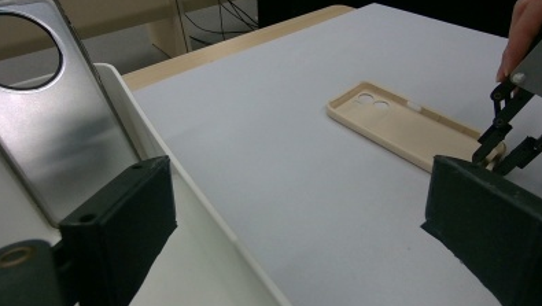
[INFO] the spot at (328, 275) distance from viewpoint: 20.5 cm
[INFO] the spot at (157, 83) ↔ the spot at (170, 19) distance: 143.7 cm
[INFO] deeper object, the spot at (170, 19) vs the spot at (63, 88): The spot at (170, 19)
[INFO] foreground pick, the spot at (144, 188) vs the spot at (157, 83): The spot at (144, 188)
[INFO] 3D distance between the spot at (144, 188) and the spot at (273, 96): 30.4 cm
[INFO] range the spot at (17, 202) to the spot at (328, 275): 22.7 cm
